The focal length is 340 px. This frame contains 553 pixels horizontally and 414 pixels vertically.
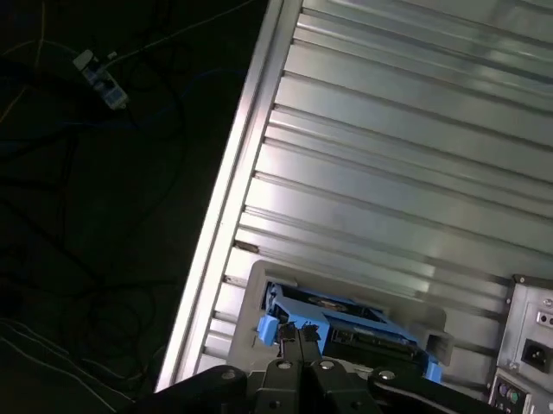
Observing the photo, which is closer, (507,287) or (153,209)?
(507,287)

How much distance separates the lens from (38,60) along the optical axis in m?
1.203

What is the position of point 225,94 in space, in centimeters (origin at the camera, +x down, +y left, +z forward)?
(-42.2, 18.2, 123.2)

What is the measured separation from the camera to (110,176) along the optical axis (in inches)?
47.19

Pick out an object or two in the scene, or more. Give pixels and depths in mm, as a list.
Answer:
- pale grey holder [257, 278]: 362 mm
- disk [346, 318]: 247 mm

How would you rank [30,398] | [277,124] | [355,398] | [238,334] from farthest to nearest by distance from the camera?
[30,398] > [277,124] > [238,334] > [355,398]

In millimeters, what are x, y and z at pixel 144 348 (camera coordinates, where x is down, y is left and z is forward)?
(479, 458, 1180)

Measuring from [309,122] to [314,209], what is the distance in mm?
97

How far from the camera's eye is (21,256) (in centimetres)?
117.8

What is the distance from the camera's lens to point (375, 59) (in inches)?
15.30

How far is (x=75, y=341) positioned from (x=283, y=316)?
1241 mm

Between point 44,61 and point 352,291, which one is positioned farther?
point 44,61

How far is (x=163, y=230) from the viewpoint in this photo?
3.921ft

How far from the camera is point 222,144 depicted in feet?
4.002

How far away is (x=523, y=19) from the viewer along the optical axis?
0.395 meters

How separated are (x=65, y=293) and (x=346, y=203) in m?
1.181

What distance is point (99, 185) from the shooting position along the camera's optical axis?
1.195 metres

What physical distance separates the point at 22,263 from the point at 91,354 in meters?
0.396
